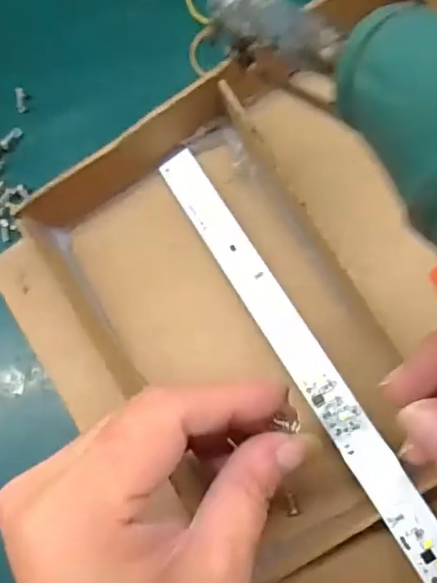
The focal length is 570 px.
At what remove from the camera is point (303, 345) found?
0.819ft

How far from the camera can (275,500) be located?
253 mm

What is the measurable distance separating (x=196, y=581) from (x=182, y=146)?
0.211 m

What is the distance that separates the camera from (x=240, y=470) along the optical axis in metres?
0.175

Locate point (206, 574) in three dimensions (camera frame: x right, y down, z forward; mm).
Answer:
(-4, 82, 153)

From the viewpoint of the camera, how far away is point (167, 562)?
0.493 ft

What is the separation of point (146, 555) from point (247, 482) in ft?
0.135

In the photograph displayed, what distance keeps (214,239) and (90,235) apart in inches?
2.49

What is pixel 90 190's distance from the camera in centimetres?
28.3

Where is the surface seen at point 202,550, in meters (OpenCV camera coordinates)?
(-0.005, 0.077, 0.157)

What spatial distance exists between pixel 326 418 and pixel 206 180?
13.0cm

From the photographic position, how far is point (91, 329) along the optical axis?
0.263m

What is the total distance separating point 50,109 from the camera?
323 millimetres

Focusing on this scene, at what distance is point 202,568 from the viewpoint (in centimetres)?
15.3

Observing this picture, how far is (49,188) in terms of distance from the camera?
27.4 centimetres

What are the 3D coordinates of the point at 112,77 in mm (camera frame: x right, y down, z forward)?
(-55, -109, 324)
